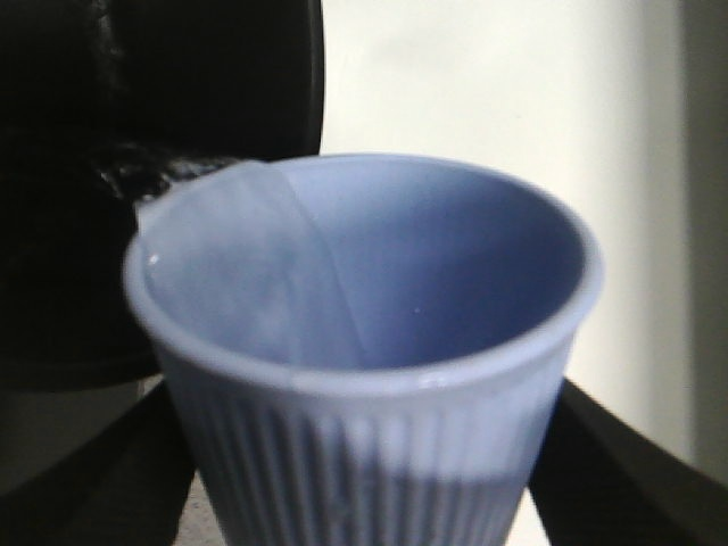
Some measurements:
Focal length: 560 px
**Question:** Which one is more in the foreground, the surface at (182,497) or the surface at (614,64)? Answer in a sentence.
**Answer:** Of the surface at (614,64) and the surface at (182,497), the one nearer the lens is the surface at (182,497).

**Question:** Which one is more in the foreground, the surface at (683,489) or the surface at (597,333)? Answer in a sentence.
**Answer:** Of the surface at (597,333) and the surface at (683,489), the one nearer the lens is the surface at (683,489).

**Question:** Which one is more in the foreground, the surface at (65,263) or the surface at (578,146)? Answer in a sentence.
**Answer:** Of the surface at (578,146) and the surface at (65,263), the one nearer the lens is the surface at (65,263).

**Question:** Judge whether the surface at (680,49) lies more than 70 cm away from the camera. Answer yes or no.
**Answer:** no

